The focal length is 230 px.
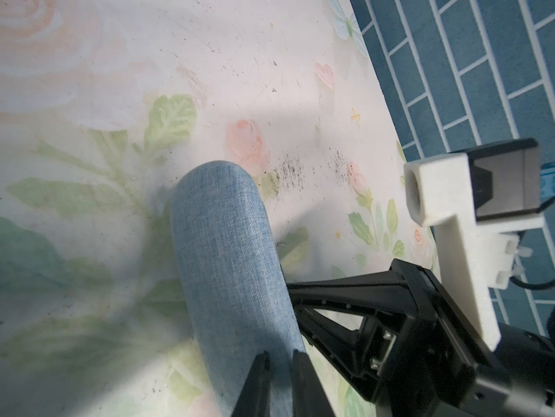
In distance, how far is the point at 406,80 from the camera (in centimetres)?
43.6

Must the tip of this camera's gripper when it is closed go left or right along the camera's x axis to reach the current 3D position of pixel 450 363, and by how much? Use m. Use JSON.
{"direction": "right", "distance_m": 0.078}

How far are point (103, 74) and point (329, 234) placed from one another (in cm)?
21.6

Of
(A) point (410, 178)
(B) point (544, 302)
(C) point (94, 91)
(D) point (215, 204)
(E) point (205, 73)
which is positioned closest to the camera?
(D) point (215, 204)

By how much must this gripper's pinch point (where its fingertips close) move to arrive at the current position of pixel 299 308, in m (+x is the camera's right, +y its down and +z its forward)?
(0.013, 0.005, 0.056)

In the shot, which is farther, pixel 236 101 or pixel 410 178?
pixel 236 101

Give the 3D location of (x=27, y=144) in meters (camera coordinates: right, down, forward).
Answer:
(-0.127, -0.030, 0.122)

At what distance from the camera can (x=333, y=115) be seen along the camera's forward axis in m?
0.302

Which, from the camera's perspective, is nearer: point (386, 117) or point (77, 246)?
point (77, 246)

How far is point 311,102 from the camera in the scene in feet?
0.915

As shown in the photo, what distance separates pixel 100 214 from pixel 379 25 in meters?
0.522

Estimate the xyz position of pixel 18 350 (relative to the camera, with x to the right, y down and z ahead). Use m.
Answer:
(-0.117, 0.060, 0.102)

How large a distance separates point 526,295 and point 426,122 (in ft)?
1.114

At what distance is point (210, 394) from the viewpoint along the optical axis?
14.3 cm

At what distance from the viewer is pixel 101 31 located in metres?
0.157

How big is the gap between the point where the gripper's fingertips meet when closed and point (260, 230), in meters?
0.048

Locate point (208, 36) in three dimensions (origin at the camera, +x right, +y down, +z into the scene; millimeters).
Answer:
(-59, -136, 207)

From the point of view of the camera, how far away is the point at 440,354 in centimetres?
10.7

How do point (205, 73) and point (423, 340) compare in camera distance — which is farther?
point (205, 73)

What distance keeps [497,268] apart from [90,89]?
0.798 feet

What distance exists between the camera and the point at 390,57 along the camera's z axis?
0.443m

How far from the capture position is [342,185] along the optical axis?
0.283 metres

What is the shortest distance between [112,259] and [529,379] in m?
0.221

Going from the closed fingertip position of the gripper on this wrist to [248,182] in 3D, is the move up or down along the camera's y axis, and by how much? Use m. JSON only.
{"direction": "up", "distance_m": 0.067}

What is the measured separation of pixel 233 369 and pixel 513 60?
50.2 cm

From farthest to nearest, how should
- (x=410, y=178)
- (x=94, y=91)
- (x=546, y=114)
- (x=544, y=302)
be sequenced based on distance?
(x=544, y=302), (x=546, y=114), (x=94, y=91), (x=410, y=178)

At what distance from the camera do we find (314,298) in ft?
0.469
